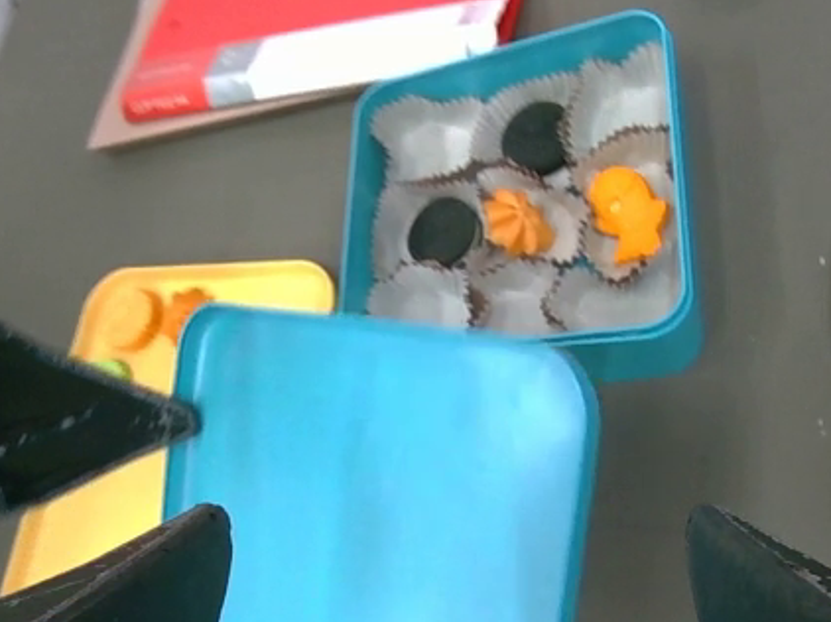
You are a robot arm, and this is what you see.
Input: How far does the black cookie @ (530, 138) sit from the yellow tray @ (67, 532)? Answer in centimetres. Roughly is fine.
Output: 40 cm
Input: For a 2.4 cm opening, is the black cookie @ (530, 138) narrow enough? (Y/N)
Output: N
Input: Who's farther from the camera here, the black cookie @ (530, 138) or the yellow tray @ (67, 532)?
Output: The yellow tray
